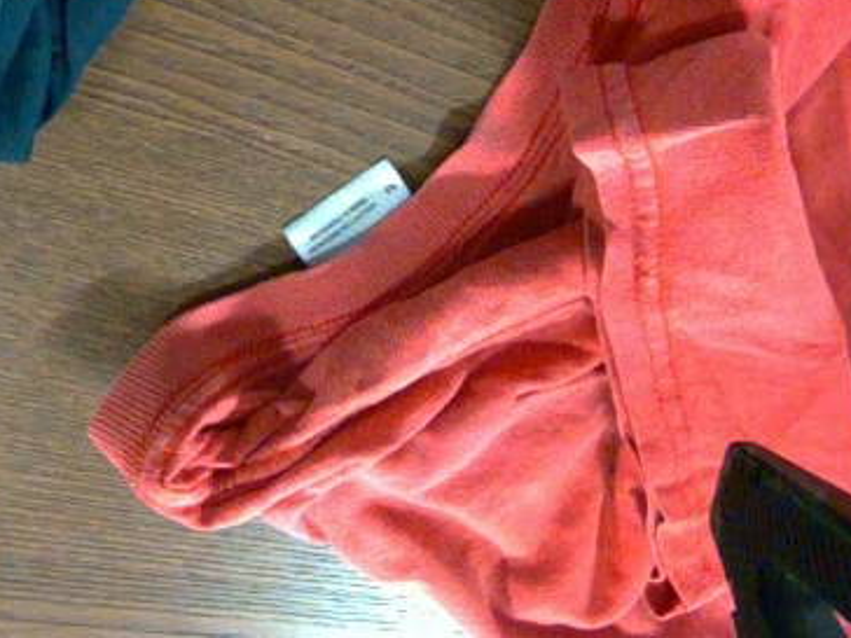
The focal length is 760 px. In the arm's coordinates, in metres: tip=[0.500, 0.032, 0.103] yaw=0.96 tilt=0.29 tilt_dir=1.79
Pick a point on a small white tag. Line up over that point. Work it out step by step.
Small white tag: pixel (354, 209)
Where the gripper would land: (270, 248)
Gap right in the picture ~ 0.021 m
Gap up in the picture ~ 0.010 m
Picture right, in the arm's axes = (cos(yaw), sin(yaw)) = (cos(0.96), sin(0.96)) = (0.574, 0.819)
Picture up, in the arm's axes = (-sin(yaw), cos(yaw)) = (-0.819, 0.574)
Move = gap right * picture right + gap up * picture up = 0.021 * (0.574, 0.819) + 0.010 * (-0.819, 0.574) = (0.004, 0.023) m
Target = tip + move = (0.500, 0.032) + (0.004, 0.023) = (0.504, 0.055) m
Distance to move = sqrt(0.004**2 + 0.023**2) = 0.023 m
Lined up to begin with (within 0.02 m)? 0.023 >= 0.02, so no
